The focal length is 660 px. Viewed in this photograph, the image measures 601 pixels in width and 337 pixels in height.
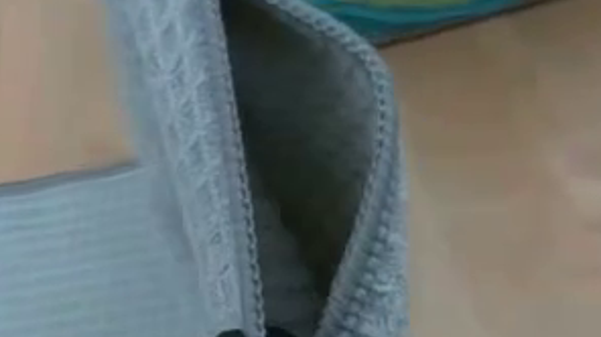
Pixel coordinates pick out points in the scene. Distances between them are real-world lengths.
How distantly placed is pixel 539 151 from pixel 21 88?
252 millimetres

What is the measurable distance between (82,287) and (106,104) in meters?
0.101

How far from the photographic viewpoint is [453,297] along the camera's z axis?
251mm

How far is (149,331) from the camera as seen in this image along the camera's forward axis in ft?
0.832

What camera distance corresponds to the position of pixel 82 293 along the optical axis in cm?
26.6

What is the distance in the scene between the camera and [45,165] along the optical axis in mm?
308

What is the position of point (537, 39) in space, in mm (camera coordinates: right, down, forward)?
(100, -55, 315)

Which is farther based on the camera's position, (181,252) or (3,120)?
(3,120)

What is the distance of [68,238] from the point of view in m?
0.283

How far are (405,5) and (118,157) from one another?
14.3 cm

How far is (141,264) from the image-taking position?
272mm

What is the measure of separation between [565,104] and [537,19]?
0.159 ft

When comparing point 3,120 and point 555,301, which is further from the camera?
point 3,120

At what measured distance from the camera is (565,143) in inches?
11.14

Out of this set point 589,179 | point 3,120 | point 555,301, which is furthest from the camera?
point 3,120

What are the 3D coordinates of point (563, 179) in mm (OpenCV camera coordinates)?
(99, 6, 274)

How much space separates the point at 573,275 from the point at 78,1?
0.289 meters

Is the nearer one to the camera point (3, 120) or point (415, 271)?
point (415, 271)

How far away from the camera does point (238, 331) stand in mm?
102

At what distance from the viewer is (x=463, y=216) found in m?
0.269

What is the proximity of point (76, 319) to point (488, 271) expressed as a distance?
16.4 centimetres

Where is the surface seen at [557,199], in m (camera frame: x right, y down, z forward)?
(0.095, 0.013, 0.269)

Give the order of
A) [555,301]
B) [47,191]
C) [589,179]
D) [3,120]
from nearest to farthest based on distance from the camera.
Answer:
[555,301] → [589,179] → [47,191] → [3,120]
